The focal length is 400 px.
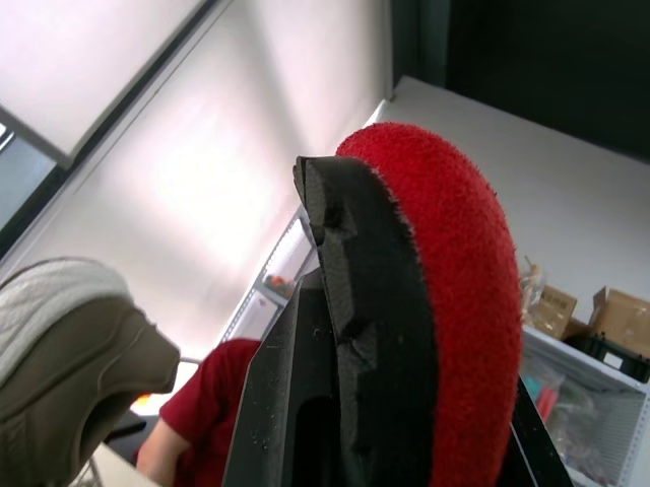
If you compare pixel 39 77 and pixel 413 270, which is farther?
pixel 39 77

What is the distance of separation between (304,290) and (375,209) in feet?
0.078

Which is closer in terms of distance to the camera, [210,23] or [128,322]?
[128,322]

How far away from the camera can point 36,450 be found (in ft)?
0.665

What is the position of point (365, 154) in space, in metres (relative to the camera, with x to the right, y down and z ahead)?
(0.007, -0.016, 0.072)

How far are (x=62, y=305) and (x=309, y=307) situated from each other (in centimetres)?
21.9

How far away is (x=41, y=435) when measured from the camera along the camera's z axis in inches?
8.03

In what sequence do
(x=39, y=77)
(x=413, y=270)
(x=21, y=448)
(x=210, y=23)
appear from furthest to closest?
(x=210, y=23)
(x=39, y=77)
(x=21, y=448)
(x=413, y=270)

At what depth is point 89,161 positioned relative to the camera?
103.0 centimetres

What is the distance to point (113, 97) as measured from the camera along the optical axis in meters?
1.021

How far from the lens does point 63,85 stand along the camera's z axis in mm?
904

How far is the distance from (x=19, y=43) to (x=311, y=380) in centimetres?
106.0

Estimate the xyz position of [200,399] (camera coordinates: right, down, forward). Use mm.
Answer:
(-285, 353, 911)

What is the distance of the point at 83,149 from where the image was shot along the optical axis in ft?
3.355

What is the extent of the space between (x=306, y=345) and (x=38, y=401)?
215mm

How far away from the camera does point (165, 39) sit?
1.089m

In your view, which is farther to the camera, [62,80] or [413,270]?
[62,80]

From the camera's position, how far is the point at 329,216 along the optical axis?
2.50 inches

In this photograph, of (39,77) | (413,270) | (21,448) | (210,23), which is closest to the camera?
(413,270)

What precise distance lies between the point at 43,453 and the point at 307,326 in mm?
217

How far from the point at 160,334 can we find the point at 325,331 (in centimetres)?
22.2

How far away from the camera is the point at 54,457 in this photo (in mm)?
207

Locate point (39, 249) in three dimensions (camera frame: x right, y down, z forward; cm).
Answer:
(-72.6, 1.1, 100.6)
